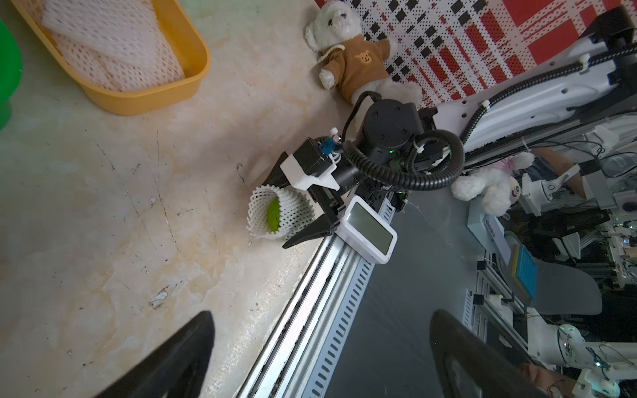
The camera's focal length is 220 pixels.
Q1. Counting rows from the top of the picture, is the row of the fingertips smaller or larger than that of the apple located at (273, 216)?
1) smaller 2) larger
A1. 2

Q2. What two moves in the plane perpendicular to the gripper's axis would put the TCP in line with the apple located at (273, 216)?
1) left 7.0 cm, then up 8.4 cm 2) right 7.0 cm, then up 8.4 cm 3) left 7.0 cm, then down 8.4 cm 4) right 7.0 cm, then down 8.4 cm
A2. 3

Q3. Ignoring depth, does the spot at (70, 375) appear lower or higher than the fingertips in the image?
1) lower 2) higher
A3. 1

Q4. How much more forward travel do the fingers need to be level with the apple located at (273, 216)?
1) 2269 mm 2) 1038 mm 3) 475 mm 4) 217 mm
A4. 4

